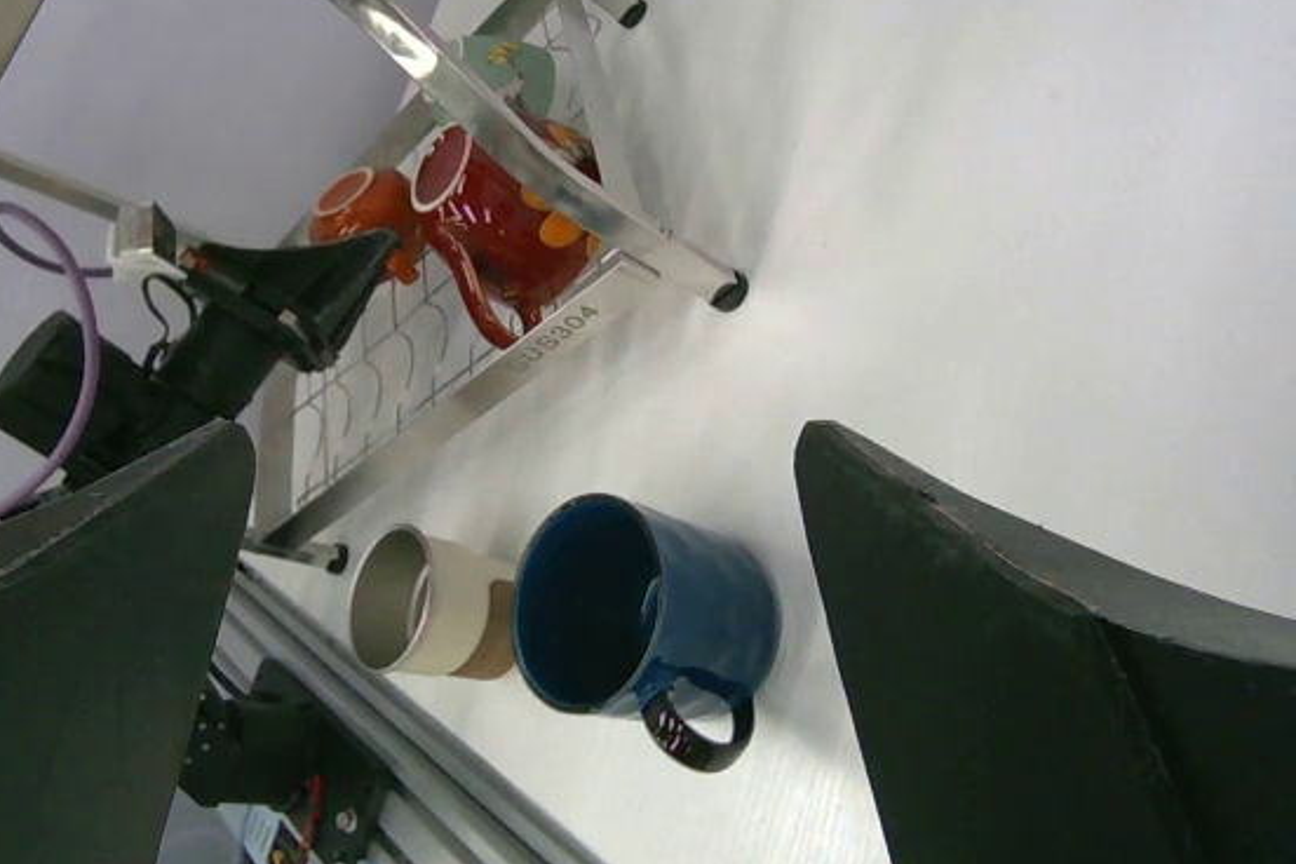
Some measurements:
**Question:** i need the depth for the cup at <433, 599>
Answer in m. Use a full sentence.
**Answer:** The cup at <433, 599> appears at a camera distance of 0.462 m.

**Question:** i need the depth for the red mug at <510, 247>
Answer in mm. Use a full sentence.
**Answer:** The distance between the lens and the red mug at <510, 247> is 500 mm.

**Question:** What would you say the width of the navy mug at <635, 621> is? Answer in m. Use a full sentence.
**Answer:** The physical width of the navy mug at <635, 621> comes out to 0.080 m.

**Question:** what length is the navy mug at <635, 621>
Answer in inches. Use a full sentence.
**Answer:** The maximum extent of the navy mug at <635, 621> is roughly 4.5 in.

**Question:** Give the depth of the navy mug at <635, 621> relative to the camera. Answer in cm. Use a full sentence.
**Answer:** From where the picture was taken, the navy mug at <635, 621> is about 44.7 cm away.

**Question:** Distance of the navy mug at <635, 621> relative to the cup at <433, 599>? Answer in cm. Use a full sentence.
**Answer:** The direct distance between the cup at <433, 599> and the navy mug at <635, 621> works out to 10.1 cm.

